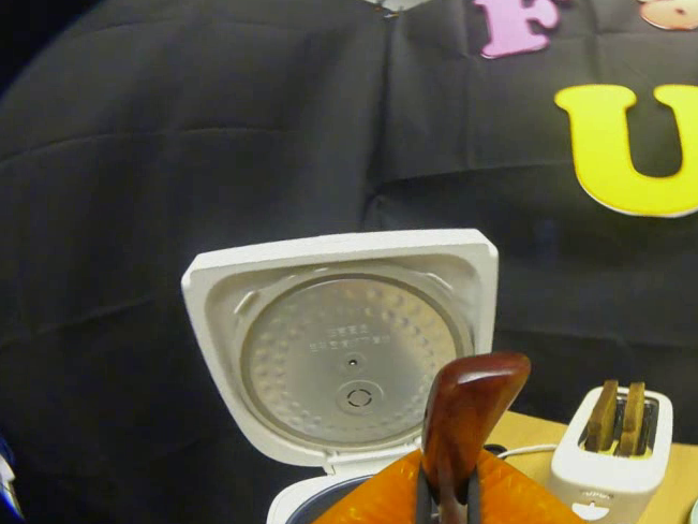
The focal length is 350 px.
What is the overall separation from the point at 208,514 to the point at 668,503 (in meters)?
1.143

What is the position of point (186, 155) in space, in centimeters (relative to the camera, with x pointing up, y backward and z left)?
(31.3, -77.6, 43.7)

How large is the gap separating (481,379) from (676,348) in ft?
2.174

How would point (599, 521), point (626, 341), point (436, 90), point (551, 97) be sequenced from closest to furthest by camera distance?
point (599, 521) < point (626, 341) < point (551, 97) < point (436, 90)

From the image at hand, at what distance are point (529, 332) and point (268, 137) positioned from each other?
857mm

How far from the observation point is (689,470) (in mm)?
224

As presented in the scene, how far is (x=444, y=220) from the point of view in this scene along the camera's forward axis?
2.664 ft

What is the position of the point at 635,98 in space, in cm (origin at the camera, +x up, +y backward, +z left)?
(40.0, -42.6, -50.9)

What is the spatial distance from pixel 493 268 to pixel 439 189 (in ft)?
2.075

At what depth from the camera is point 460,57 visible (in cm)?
75.0

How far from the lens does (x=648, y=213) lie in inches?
17.49

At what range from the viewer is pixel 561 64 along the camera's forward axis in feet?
1.773

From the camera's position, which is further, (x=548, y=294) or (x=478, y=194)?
(x=478, y=194)

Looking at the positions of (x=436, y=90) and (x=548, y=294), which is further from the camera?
(x=436, y=90)

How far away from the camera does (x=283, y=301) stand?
0.232 m

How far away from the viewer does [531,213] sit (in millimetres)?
639

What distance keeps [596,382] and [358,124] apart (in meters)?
1.016

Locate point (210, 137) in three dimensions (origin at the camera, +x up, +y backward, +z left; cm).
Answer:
(36.8, -80.1, 38.4)

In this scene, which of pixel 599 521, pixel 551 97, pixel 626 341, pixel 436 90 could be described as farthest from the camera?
pixel 436 90

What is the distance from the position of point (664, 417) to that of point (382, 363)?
1.078 feet

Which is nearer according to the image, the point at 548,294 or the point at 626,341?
the point at 626,341

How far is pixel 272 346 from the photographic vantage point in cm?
24.4

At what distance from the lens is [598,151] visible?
0.506 metres
